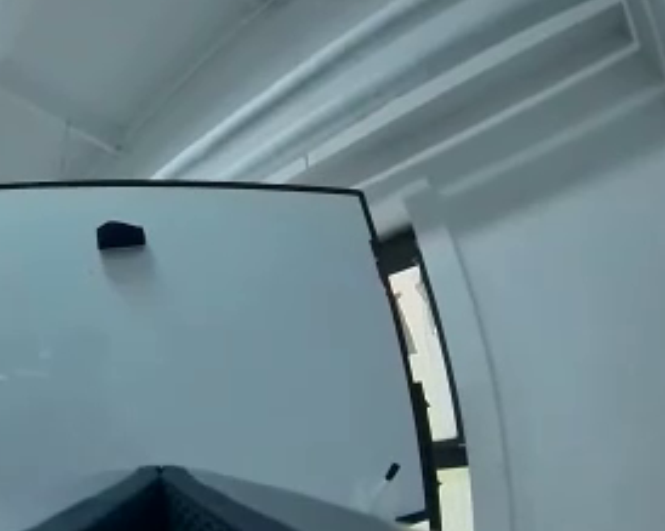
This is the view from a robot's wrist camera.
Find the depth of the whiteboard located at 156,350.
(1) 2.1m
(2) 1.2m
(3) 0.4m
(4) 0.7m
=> 4
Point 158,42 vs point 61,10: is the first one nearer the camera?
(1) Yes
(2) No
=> 2
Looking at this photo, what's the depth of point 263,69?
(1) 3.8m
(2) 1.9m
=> 2
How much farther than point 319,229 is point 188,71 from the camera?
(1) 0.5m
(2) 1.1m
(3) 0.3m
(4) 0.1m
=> 2
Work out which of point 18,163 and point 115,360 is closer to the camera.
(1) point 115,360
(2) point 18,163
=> 1
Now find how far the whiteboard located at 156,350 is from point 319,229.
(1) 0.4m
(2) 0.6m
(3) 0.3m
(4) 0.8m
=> 2
